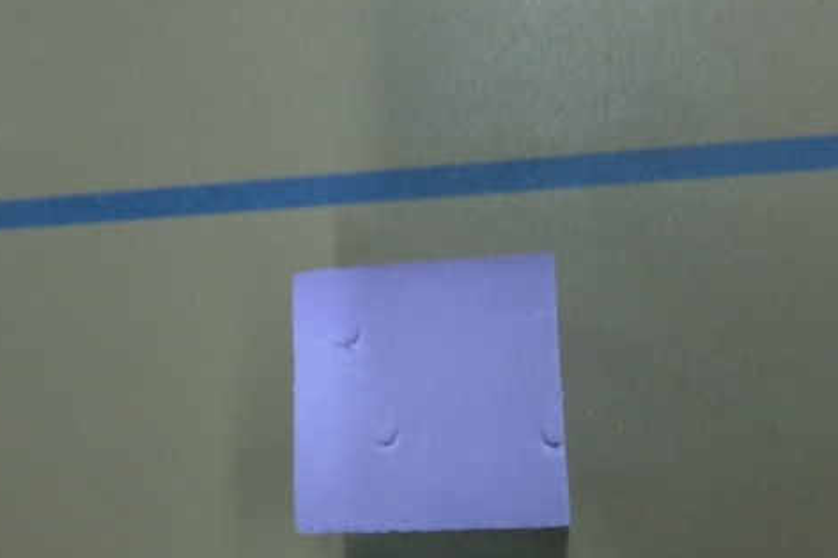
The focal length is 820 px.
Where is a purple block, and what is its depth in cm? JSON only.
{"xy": [429, 420], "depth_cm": 20.5}
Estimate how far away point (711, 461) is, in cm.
25.7
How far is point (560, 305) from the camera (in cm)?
27.3
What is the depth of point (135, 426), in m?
0.299
